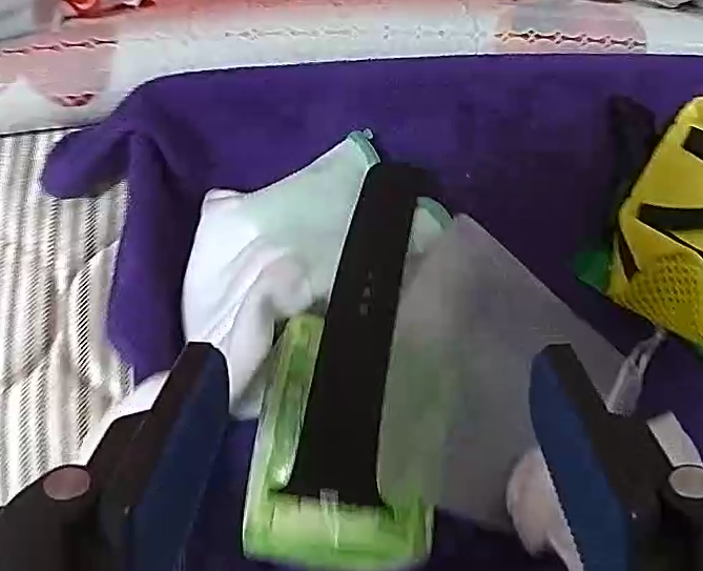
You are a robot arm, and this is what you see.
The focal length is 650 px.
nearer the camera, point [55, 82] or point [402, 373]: point [402, 373]
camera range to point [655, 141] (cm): 25
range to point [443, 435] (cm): 19
